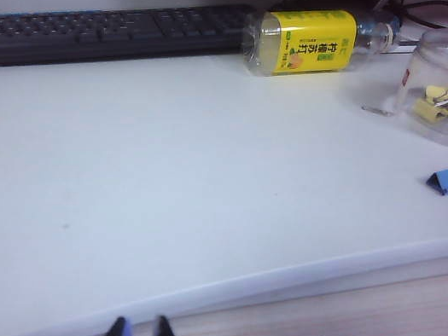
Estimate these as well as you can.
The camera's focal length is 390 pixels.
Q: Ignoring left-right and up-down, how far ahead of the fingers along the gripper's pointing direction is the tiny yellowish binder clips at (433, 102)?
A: 26 centimeters
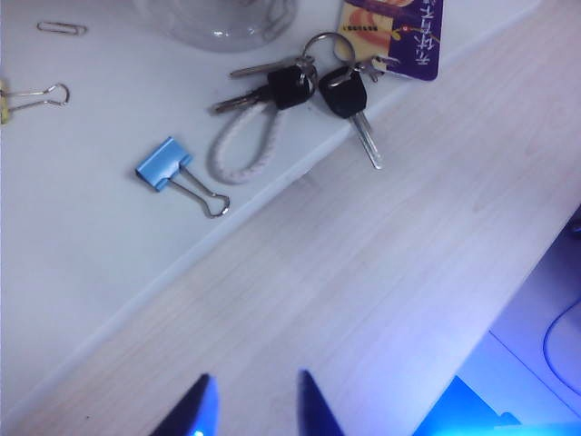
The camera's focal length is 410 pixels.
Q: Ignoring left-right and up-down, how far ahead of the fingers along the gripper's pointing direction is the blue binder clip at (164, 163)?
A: 13 centimeters
